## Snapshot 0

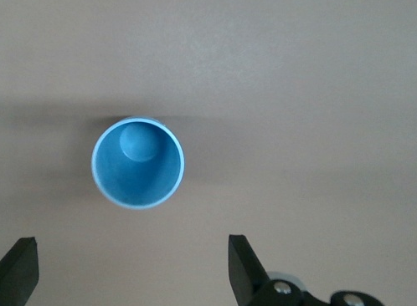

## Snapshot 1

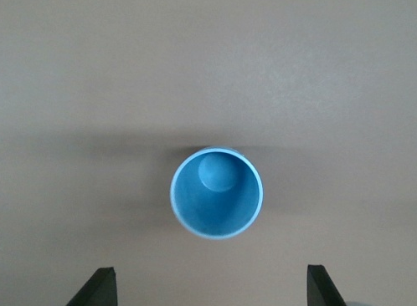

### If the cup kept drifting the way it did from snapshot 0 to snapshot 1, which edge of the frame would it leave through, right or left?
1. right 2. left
1. right

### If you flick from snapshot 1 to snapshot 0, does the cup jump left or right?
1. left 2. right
1. left

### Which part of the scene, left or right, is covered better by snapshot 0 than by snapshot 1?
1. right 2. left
1. right

